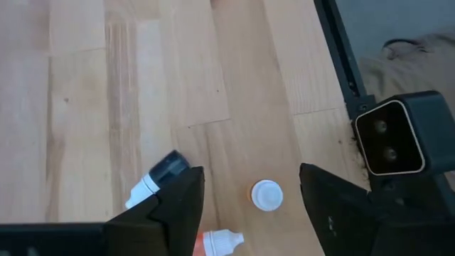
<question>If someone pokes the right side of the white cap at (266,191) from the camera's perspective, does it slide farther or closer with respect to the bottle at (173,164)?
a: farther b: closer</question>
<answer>b</answer>
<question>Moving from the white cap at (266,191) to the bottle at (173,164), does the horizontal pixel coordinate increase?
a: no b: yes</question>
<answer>a</answer>
